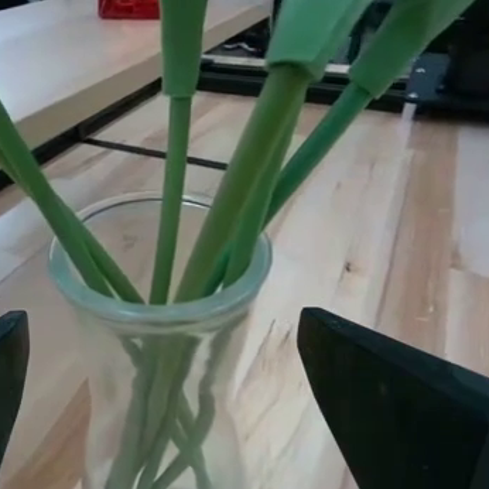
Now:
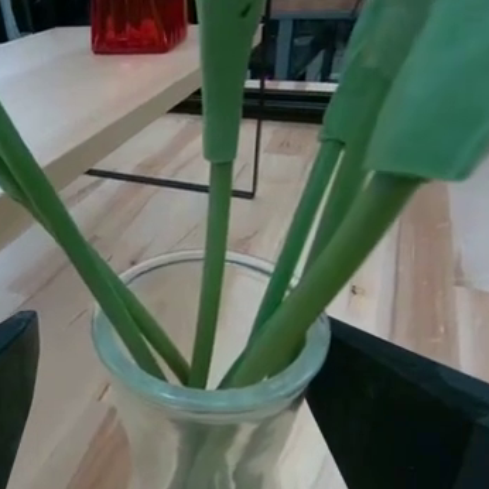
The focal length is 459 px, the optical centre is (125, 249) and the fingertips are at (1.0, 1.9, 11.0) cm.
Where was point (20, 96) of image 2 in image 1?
[21, 55]
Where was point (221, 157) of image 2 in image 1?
[180, 92]
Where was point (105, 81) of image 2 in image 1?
[107, 42]
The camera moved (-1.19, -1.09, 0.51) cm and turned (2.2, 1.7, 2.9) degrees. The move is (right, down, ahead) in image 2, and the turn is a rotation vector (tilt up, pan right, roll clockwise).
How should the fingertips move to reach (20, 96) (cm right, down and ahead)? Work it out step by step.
Match in image 1: (21, 55)
Lens distortion: small
Corrected for the turn = (21, 55) rotated by (-2.2, -1.7, -2.9) degrees = (-1, 80)
Disparity in x = -1 - 20 = -21 px
Pixels from centre = -1 - 125 = -126 px
Depth = (focal length · move right - pixels from centre · move ahead) / disparity = (459 · (-1.19) - (-126) · 0.51) / (-21) = (-546.21 - (-64.26)) / (-21) = -481.95 / (-21) = 22.9 cm
Right of the camera = (x - centre x) · depth / focal length = (20 - 125) · 22.9 / 459 = -5.2 cm
Down from the camera = (y - centre y) · depth / focal length = (96 - 249) · 22.9 / 459 = -7.6 cm
Offset = (right, down, depth) - fingertips = (-5.2, -7.6, 22.9) - (1.0, 1.9, 11.0) = (-6.2, -9.5, 11.9) cm
Between the fingers? no
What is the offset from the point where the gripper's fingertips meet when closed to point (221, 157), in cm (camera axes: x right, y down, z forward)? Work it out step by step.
Match in image 1: (180, 92)
Lens distortion: small
Corrected for the turn = (180, 92) rotated by (-2.2, -1.7, -2.9) degrees = (158, 110)
Disparity in x = 158 - 221 = -63 px
Pixels from centre = 158 - 125 = 33 px
Depth = (focal length · move right - pixels from centre · move ahead) / disparity = (459 · (-1.19) - 33 · 0.51) / (-63) = (-546.21 - 16.83) / (-63) = -563.04 / (-63) = 8.9 cm
Right of the camera = (x - centre x) · depth / focal length = (221 - 125) · 8.9 / 459 = 1.9 cm
Down from the camera = (y - centre y) · depth / focal length = (157 - 249) · 8.9 / 459 = -1.8 cm
Offset = (right, down, depth) - fingertips = (1.9, -1.8, 8.9) - (1.0, 1.9, 11.0) = (0.9, -3.7, -2.1) cm
Between the fingers? no
